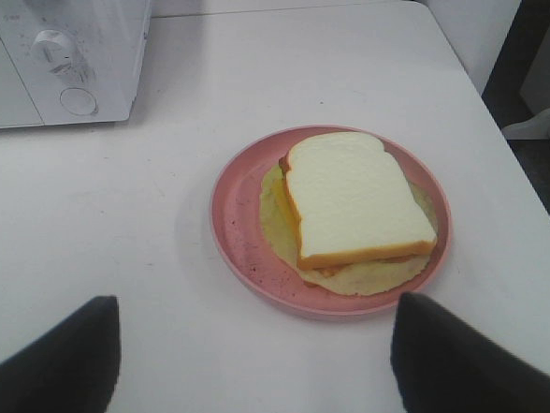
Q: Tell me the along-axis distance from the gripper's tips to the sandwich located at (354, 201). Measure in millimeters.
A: About 261 millimeters along the axis.
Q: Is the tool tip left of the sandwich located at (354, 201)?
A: Yes
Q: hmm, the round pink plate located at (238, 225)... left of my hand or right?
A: Pretty sure it's left.
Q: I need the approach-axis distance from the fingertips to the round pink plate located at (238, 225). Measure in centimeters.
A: Roughly 29.7 centimeters ahead of the tips.
